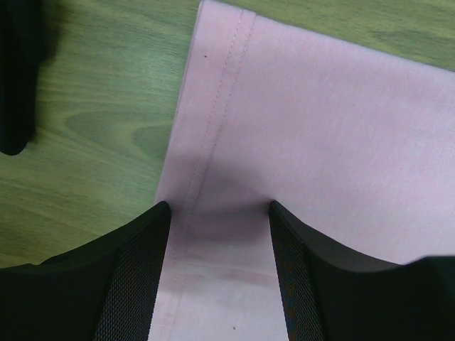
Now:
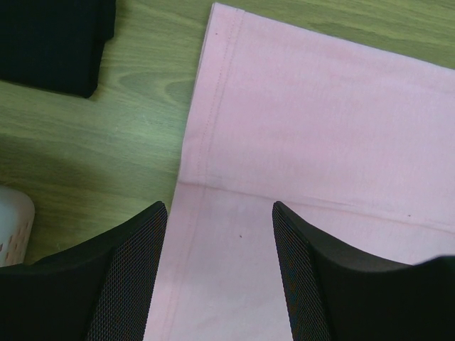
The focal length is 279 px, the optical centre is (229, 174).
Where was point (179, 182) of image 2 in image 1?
hidden
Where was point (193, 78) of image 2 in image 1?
[171, 122]
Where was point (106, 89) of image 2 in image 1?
[49, 135]
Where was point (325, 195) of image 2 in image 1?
hidden
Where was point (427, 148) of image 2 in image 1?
out of view
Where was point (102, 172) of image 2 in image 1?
[54, 241]
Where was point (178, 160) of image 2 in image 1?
hidden
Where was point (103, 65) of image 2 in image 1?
[40, 98]
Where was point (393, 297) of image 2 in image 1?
on the gripper
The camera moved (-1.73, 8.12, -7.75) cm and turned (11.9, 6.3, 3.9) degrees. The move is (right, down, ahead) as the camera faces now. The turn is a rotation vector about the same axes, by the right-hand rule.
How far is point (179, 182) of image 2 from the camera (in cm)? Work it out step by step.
Same point in image 1: hidden, so can't triangulate
Depth ≈ 22.2 cm
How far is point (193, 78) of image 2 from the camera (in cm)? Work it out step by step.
Same point in image 1: (171, 122)
Lens distortion: small
Corrected for the turn = (171, 122) rotated by (-11.9, -6.3, -3.9) degrees = (138, 185)
Disparity in y = 185 − 78 = 107 px
Pixels from centre = 185 − 174 = 11 px
Depth = (focal length × move down − pixels from centre × move ahead) ÷ disparity = (279 × 8.12 − 11 × (-7.75)) ÷ 107 = (2265.48 − (-85.25)) ÷ 107 = 2350.73 ÷ 107 = 22.0 cm
